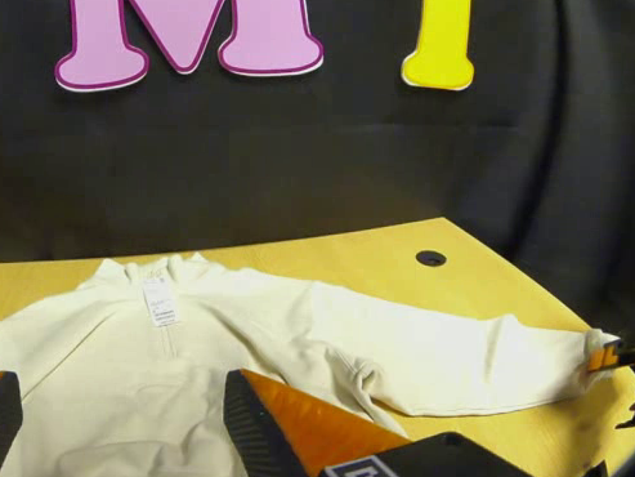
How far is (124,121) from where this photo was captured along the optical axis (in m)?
0.47

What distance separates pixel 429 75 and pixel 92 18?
20.17 inches

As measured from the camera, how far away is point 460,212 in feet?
2.82

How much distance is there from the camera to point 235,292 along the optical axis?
582mm

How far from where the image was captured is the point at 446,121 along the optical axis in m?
0.69

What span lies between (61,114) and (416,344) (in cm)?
56.7

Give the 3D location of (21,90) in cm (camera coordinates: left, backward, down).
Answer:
(35.0, -37.8, -21.2)

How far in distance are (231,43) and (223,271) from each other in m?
0.37

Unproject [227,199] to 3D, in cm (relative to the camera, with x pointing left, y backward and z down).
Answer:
(13.7, -61.5, -6.8)

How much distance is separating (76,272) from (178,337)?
0.23m

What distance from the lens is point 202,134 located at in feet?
1.74

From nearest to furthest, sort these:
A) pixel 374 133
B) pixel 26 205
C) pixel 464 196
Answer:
pixel 26 205 → pixel 374 133 → pixel 464 196

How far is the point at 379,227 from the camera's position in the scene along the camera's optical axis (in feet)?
2.60

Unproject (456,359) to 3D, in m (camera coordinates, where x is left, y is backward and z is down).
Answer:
(-0.190, -0.484, 0.165)

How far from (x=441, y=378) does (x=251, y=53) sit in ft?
1.64

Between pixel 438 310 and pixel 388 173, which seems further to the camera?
pixel 388 173

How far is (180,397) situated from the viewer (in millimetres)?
393

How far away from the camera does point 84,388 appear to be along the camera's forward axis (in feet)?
1.22

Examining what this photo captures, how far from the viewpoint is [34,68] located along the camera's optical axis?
1.211 feet

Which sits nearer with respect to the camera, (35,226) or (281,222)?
(35,226)

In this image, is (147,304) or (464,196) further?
(464,196)

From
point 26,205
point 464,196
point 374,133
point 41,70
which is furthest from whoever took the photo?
point 464,196

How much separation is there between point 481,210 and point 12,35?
3.055 ft
